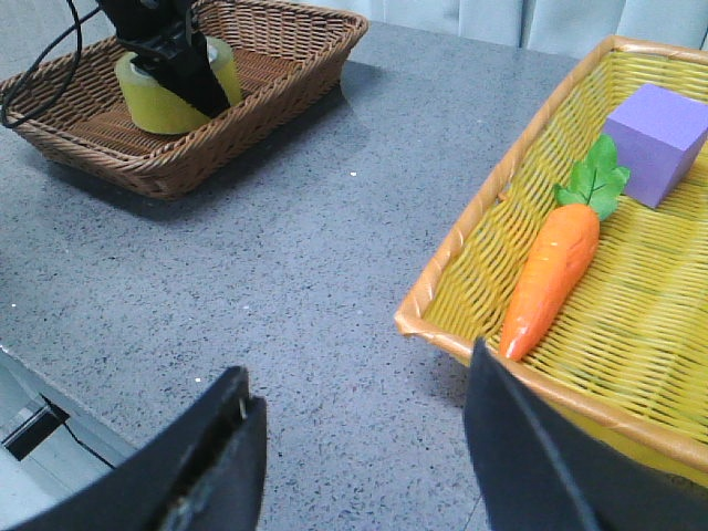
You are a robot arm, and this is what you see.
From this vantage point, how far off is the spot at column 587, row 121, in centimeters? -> 47.0 centimeters
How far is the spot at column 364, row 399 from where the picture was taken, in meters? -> 0.325 meters
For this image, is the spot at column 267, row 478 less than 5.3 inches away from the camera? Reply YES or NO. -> NO
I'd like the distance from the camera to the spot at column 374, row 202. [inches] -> 18.4 inches
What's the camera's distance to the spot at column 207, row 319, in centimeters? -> 37.7 centimeters
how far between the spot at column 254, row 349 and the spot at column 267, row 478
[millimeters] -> 88 millimeters
